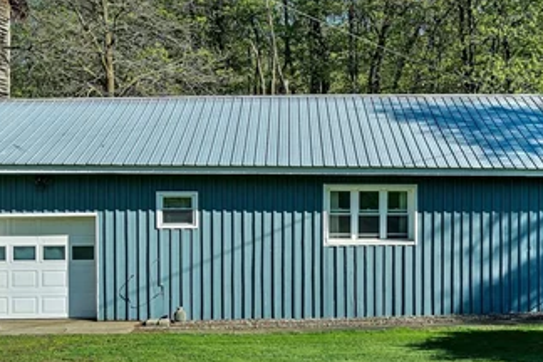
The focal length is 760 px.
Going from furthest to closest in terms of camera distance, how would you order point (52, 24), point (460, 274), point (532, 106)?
point (52, 24), point (532, 106), point (460, 274)

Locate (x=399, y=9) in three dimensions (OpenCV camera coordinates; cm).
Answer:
(477, -637, 2794)

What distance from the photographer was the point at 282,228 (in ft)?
43.4

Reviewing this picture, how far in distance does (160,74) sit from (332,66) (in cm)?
732

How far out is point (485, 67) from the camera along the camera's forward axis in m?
26.0

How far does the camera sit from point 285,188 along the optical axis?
1324 centimetres

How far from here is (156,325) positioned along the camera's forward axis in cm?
1289

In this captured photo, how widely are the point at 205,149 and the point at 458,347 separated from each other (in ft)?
19.7

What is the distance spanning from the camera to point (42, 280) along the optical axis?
14.0m

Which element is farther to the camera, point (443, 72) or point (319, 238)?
point (443, 72)

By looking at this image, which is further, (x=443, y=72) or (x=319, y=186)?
(x=443, y=72)

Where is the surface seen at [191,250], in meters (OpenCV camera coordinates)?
(-1.34, 1.20, 13.35)

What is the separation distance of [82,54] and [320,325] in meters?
15.2

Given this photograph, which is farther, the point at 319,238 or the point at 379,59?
the point at 379,59

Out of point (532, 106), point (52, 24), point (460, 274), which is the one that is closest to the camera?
point (460, 274)

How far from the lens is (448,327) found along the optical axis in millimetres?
11690

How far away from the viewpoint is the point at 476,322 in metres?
12.1

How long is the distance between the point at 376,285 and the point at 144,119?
590cm

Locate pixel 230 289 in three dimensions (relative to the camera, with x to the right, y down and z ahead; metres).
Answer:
(-0.68, 1.86, 13.25)

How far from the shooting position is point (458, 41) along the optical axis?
27.6 meters

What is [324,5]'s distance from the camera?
2908 centimetres

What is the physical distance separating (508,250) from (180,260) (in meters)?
5.69

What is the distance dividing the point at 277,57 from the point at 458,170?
56.6 ft
